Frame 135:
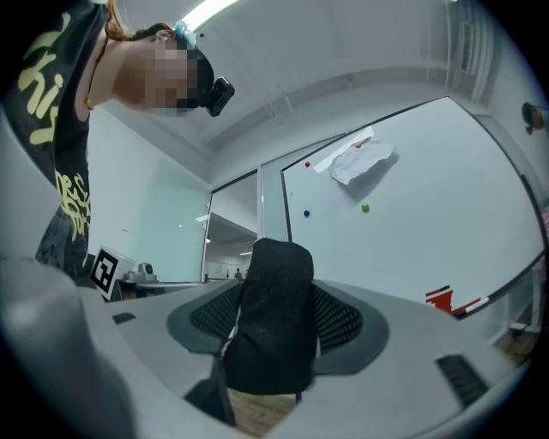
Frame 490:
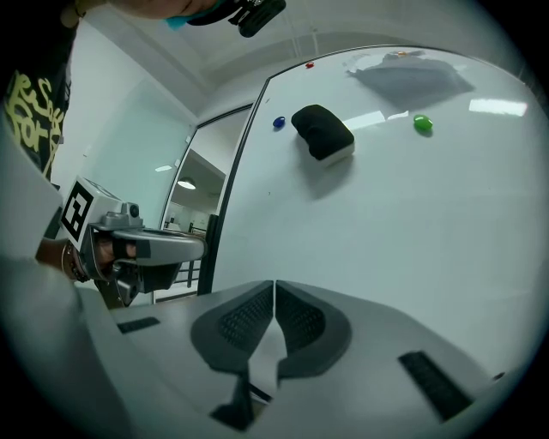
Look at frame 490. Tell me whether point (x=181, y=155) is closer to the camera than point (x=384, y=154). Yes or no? no
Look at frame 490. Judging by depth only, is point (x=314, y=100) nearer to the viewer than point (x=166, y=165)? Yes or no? yes
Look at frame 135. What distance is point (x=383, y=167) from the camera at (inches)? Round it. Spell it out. seventeen inches
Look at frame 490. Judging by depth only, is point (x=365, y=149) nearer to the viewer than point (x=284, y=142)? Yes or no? yes
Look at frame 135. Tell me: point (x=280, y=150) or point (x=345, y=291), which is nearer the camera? point (x=345, y=291)
